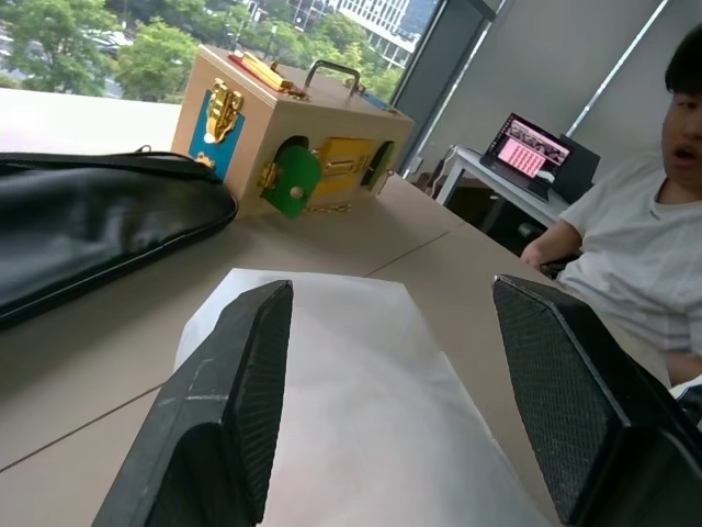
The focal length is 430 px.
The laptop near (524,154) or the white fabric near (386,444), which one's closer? white fabric
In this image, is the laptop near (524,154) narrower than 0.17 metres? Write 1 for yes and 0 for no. 0
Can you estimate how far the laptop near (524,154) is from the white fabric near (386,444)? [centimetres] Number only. 159
